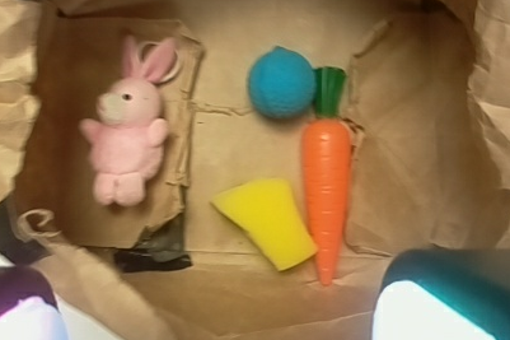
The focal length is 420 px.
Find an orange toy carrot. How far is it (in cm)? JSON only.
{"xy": [327, 182], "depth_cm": 24.0}
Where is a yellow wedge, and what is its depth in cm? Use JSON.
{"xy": [267, 223], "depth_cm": 23.6}
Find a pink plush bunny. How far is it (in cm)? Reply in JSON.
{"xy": [129, 140], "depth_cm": 24.1}
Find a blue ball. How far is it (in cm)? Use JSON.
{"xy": [281, 80], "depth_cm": 23.1}
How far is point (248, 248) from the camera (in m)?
0.259
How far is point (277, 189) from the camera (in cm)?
23.7
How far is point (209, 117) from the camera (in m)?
0.269
